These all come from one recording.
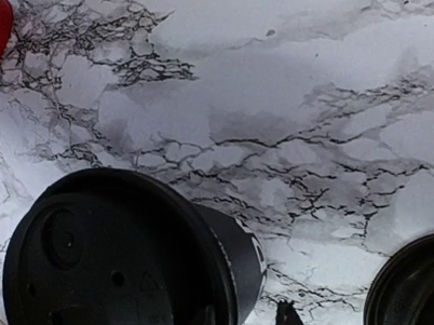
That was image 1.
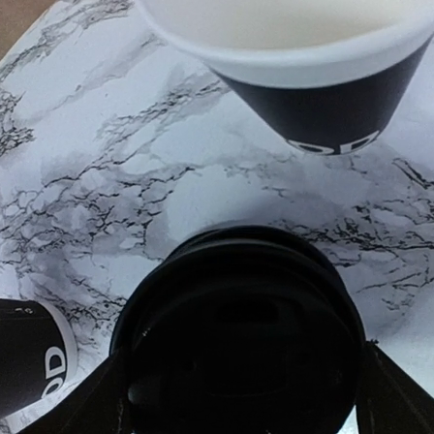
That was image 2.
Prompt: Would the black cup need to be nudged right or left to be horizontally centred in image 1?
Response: Right

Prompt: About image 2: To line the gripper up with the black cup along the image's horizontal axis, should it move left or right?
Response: Left

